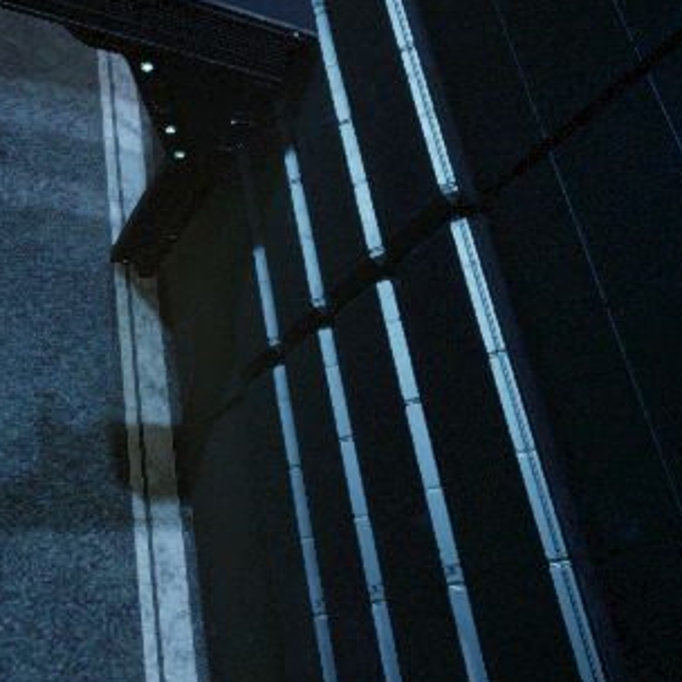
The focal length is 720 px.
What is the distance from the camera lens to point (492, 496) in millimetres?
5397

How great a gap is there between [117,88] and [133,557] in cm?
838

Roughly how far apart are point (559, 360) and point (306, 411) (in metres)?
2.81

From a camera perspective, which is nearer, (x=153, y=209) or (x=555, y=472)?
(x=555, y=472)

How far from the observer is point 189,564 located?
376 inches

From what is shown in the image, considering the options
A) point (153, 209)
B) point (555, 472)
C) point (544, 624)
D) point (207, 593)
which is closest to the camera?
point (544, 624)

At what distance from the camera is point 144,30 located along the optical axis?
720cm

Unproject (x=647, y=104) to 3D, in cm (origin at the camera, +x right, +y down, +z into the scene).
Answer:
(183, -146, 509)

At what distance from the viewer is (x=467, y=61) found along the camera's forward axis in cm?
641

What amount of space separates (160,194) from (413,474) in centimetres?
579

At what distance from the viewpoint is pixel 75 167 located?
11.4 meters

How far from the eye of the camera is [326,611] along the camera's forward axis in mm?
6949

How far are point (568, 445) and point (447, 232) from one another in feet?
6.26

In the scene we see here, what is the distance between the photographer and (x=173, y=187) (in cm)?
979

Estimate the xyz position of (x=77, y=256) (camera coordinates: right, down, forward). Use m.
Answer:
(-4.11, -1.31, 10.68)

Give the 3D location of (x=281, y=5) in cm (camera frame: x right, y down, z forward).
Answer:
(-68, -346, 771)

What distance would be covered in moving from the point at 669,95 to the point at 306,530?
4.71 m

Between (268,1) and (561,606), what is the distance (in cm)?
626

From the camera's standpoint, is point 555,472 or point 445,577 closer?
point 555,472

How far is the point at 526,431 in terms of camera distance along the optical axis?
17.5ft

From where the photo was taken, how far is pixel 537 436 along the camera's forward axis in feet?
17.5

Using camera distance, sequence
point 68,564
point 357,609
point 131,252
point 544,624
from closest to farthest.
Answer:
point 544,624
point 357,609
point 68,564
point 131,252

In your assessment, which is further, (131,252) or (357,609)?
(131,252)
